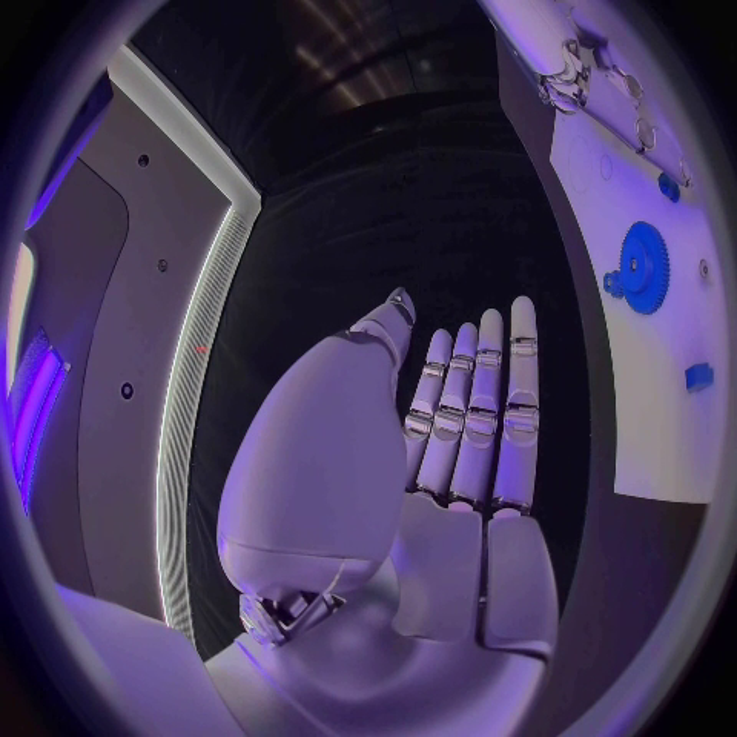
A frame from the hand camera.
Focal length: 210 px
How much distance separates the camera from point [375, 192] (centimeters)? approximately 86.5 cm
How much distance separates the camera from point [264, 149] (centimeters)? approximately 104.8 cm
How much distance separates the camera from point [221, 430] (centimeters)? approximately 88.9 cm
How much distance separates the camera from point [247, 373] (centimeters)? approximately 89.1 cm
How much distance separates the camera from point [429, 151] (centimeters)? approximately 82.5 cm
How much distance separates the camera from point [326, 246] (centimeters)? approximately 88.7 cm
